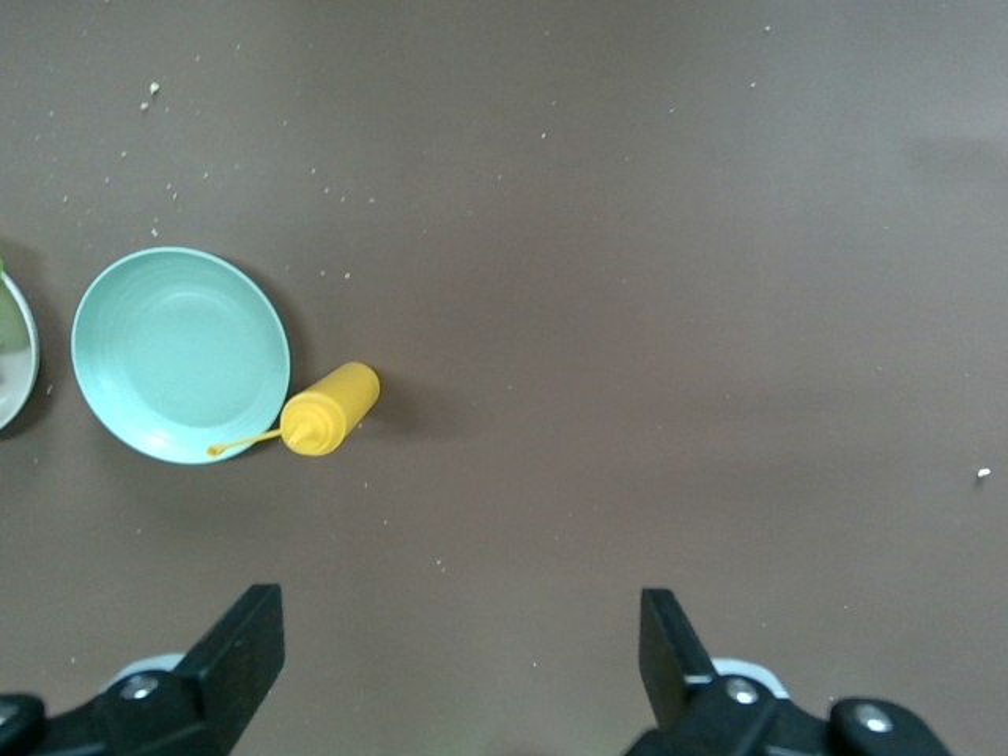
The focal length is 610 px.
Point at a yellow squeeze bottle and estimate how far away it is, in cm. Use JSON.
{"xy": [326, 410], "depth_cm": 43.2}
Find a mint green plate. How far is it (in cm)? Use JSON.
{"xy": [180, 353], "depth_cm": 56.9}
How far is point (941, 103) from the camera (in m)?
0.528
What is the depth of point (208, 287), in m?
0.553
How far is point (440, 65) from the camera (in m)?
0.523
